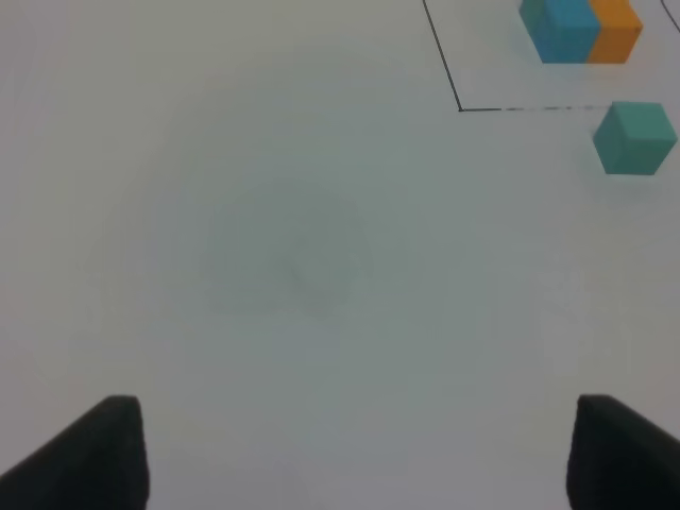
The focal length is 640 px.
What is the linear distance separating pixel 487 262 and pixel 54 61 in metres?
0.372

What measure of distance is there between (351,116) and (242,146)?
8.9cm

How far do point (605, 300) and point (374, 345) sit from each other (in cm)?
15.4

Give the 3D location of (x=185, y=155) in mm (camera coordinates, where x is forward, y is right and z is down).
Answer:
(467, -110, -69)

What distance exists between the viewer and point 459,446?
35.2cm

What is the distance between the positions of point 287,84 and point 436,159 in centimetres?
13.7

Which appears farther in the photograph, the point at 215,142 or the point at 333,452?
the point at 215,142

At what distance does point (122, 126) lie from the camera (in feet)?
1.575

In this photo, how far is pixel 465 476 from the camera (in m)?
0.343

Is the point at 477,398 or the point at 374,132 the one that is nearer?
the point at 477,398

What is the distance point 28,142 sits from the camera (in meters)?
0.465

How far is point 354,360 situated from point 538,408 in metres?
0.107

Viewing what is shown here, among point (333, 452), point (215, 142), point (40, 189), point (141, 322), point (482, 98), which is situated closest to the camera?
point (333, 452)

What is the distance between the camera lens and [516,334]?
1.300 feet

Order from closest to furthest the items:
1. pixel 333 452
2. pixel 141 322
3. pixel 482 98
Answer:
pixel 333 452 < pixel 141 322 < pixel 482 98

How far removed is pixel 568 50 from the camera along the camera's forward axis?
560mm

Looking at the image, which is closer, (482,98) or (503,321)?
(503,321)

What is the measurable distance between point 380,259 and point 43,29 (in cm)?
35.3

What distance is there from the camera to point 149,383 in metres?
0.362

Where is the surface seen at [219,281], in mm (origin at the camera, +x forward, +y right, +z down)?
(405, -75, 18)

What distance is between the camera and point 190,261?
413mm

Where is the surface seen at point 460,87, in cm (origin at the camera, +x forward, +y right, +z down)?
(53.1, 10.0, -13.4)

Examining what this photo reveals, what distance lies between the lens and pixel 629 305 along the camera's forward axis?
41.4 centimetres
